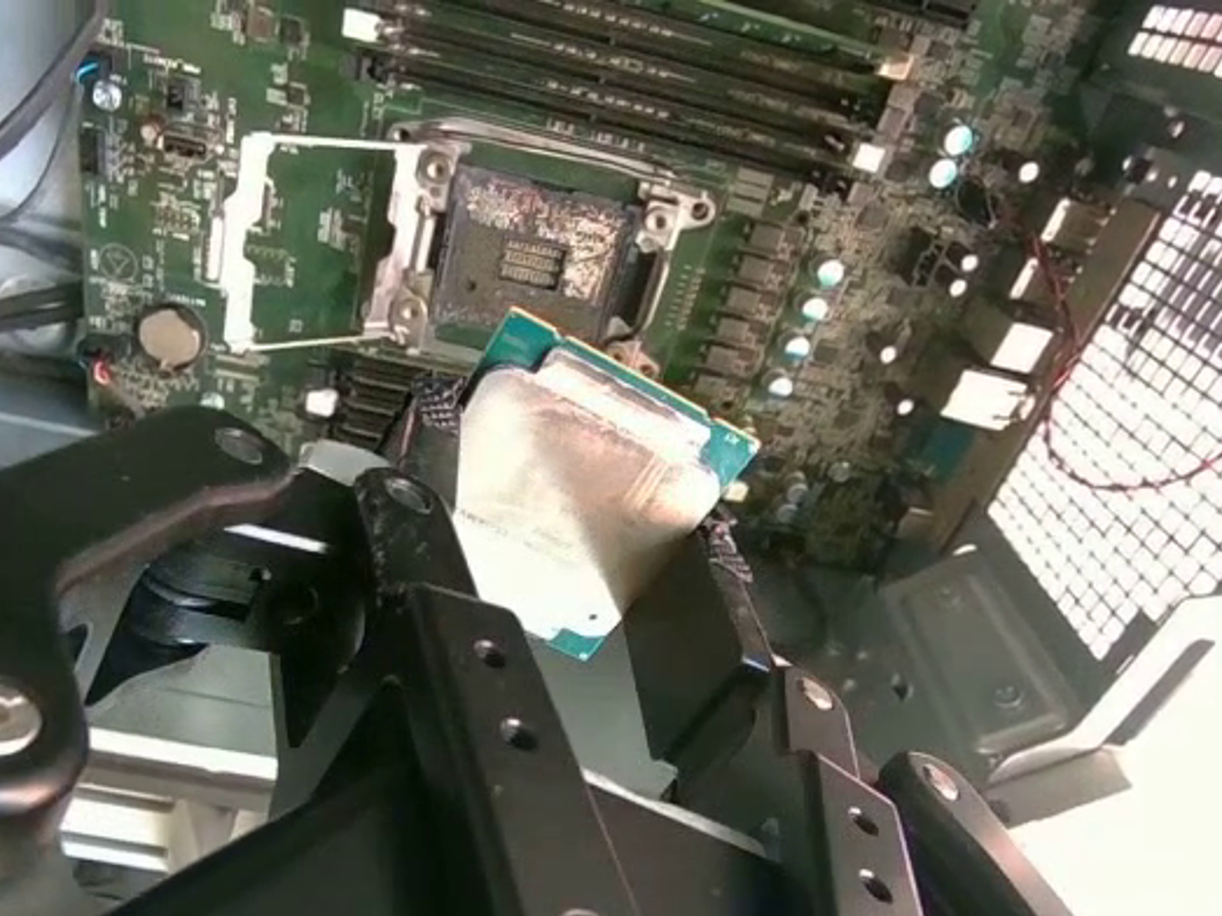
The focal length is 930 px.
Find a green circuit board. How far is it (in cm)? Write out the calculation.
Location: (793, 162)
Edges: (87, 283), (935, 283)
Apparent size = 935 - 87 = 848 px
True size ~ 27.5 cm
Distance = focal length * true size / apparent size = 930 * 27.5 / 848 = 30.2 cm
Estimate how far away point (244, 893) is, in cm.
6.2
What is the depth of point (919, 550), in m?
0.329
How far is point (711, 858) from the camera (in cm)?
8.6
